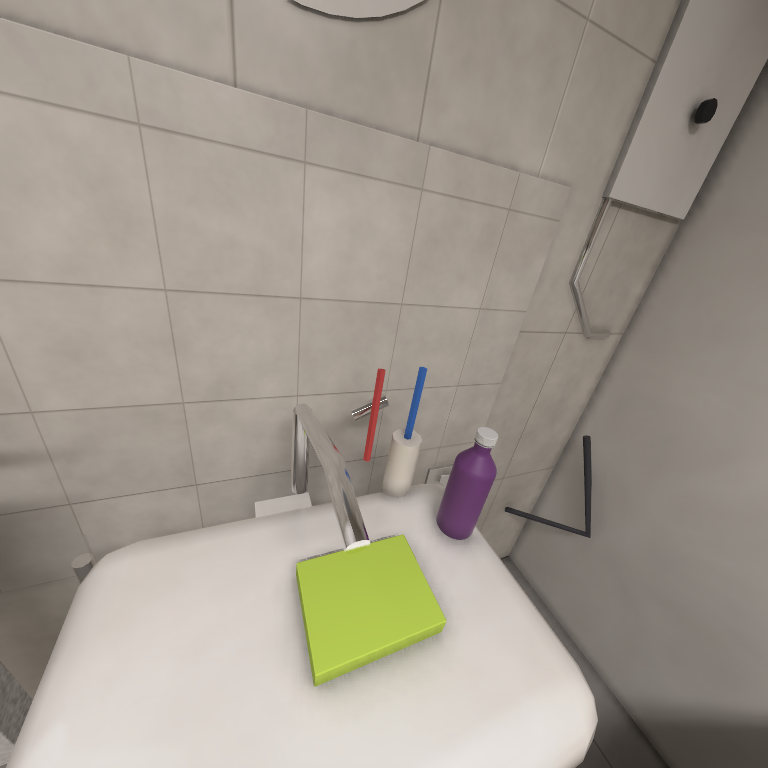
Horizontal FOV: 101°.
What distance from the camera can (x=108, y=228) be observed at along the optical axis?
46.3 cm

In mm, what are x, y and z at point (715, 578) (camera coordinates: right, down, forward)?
(943, 553, 899)

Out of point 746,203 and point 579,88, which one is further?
point 746,203

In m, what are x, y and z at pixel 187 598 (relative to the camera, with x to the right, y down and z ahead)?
(-0.270, 0.294, 0.434)

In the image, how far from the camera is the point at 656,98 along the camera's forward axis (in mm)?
686

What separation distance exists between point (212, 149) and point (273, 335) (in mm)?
299

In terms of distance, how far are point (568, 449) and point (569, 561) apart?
470mm

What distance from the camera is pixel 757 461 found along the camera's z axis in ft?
2.669

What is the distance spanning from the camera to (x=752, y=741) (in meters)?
0.846

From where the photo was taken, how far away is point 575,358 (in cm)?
105.0

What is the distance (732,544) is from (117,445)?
152.6cm

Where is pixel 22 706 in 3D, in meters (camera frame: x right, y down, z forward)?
(-0.616, 0.549, 0.538)

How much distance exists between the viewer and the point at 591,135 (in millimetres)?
691

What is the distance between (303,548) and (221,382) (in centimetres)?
35.3

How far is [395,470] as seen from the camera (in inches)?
24.64

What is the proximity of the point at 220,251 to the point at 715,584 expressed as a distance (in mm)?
1499

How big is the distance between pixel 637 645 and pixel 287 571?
1341mm

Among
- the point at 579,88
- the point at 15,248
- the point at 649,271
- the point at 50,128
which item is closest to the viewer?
the point at 50,128

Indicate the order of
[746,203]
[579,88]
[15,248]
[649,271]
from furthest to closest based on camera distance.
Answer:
[649,271]
[746,203]
[579,88]
[15,248]

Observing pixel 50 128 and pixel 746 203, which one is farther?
pixel 746 203

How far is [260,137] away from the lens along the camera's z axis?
0.478m

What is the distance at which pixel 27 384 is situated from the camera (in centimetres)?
51.5
